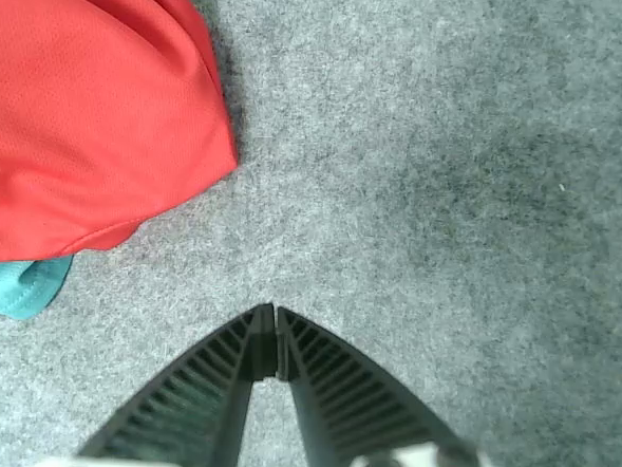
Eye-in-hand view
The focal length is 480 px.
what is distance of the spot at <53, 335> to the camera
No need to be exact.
0.24 metres
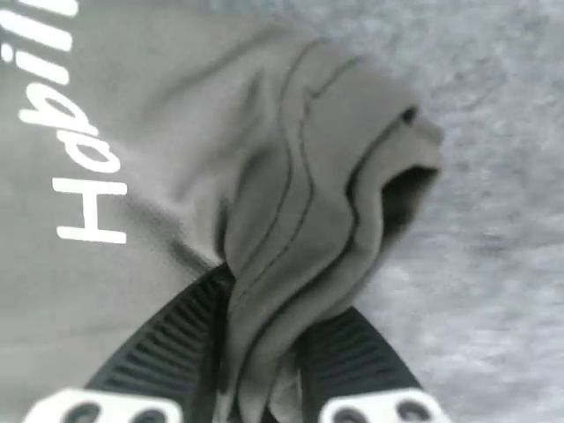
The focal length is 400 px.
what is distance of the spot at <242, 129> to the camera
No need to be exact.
0.09 metres
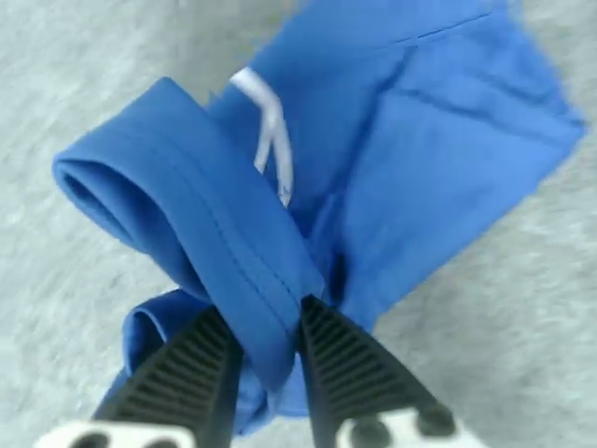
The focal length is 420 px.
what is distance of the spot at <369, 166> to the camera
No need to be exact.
0.19 metres
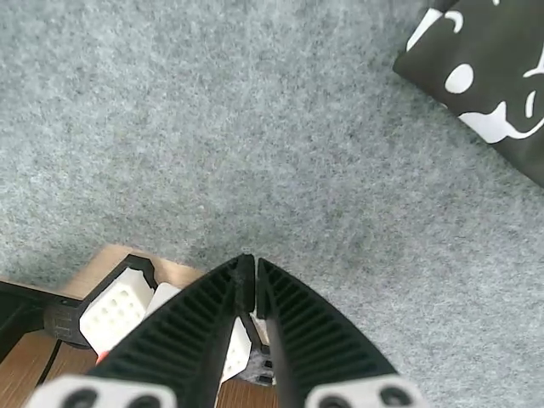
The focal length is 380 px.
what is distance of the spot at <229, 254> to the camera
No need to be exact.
0.22 metres
